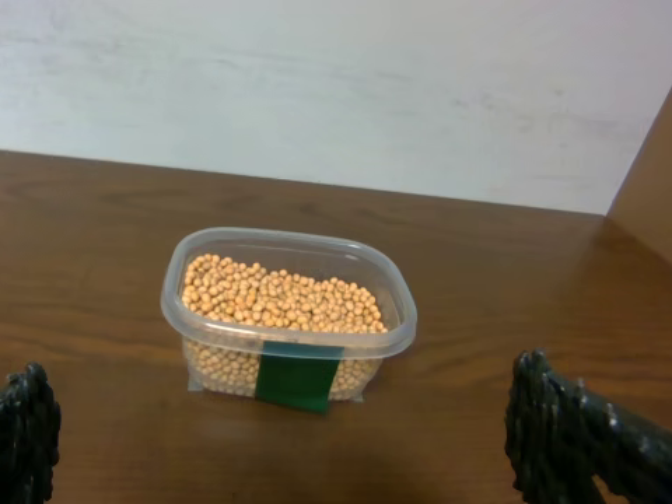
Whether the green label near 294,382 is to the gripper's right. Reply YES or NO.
YES
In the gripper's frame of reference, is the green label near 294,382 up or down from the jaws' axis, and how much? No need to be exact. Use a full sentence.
In the end effector's frame, the vertical correction needed to align with the green label near 294,382 is 5in down.
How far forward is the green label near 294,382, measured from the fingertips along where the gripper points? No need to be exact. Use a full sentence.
The approach depth from the fingertips to the green label near 294,382 is about 6in.
